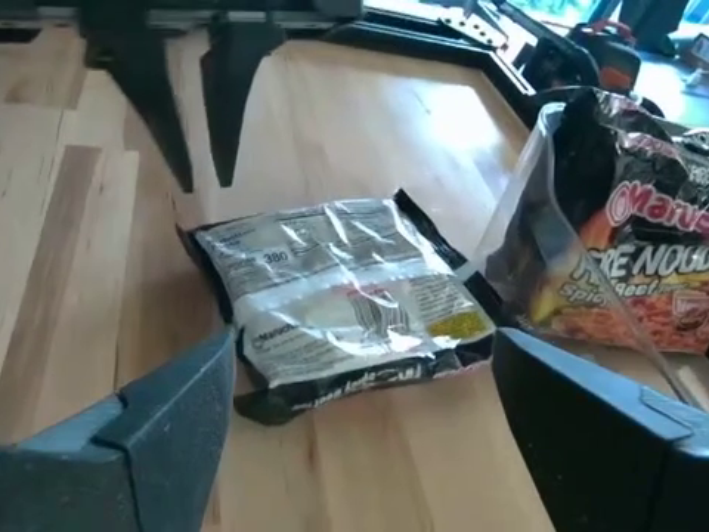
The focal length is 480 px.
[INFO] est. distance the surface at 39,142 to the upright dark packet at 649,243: 14.1 inches
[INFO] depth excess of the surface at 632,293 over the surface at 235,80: 1.8 inches
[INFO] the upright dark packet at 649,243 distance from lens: 10.3 inches
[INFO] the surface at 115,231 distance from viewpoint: 10.1 inches
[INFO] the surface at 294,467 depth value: 7.9 inches
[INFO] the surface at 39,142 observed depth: 11.2 inches
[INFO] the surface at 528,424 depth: 3.6 inches
